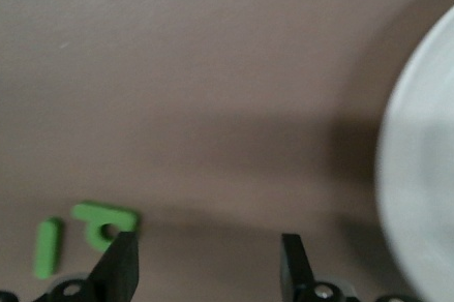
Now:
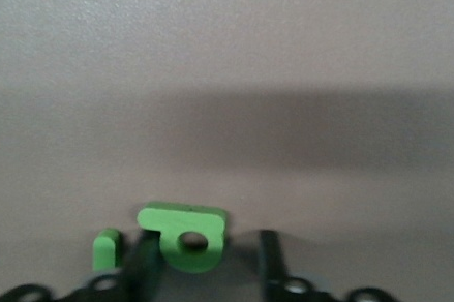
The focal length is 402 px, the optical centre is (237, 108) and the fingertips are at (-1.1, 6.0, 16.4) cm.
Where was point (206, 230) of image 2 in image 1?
[121, 223]
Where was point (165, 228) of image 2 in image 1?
[91, 220]
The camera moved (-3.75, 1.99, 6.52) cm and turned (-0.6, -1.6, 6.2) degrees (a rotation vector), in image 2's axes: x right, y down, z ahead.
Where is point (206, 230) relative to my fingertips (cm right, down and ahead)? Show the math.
Same point in image 1: (121, 223)
Lens distortion: small
Corrected for the turn = (121, 223) rotated by (0.6, 1.6, -6.2) degrees = (146, 229)
Shift in x = 146 - 206 = -60 px
Pixels from centre = 146 - 237 = -91 px
Depth = (focal length * move right - pixels from centre * move ahead) / shift = (402 * (-3.75) - (-91) * 6.52) / (-60) = (-1507.5 - (-593.32)) / (-60) = -914.18 / (-60) = 15.2 cm
Right of the camera = (x - centre x) * depth / focal length = (206 - 237) * 15.2 / 402 = -1.2 cm
Down from the camera = (y - centre y) * depth / focal length = (230 - 108) * 15.2 / 402 = 4.6 cm
Offset = (right, down, depth) - fingertips = (-1.2, 4.6, 15.2) - (-1.1, 6.0, 16.4) = (-0.1, -1.4, -1.2) cm
Would the fingertips close on that exact spot? maybe
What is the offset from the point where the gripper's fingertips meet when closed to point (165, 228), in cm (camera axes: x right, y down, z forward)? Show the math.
Same point in image 1: (91, 220)
Lens distortion: small
Corrected for the turn = (91, 220) rotated by (0.6, 1.6, -6.2) degrees = (116, 229)
Shift in x = 116 - 165 = -49 px
Pixels from centre = 116 - 237 = -121 px
Depth = (focal length * move right - pixels from centre * move ahead) / shift = (402 * (-3.75) - (-121) * 6.52) / (-49) = (-1507.5 - (-788.92)) / (-49) = -718.58 / (-49) = 14.7 cm
Right of the camera = (x - centre x) * depth / focal length = (165 - 237) * 14.7 / 402 = -2.6 cm
Down from the camera = (y - centre y) * depth / focal length = (228 - 108) * 14.7 / 402 = 4.4 cm
Offset = (right, down, depth) - fingertips = (-2.6, 4.4, 14.7) - (-1.1, 6.0, 16.4) = (-1.5, -1.6, -1.7) cm
Would the fingertips close on that exact spot? maybe
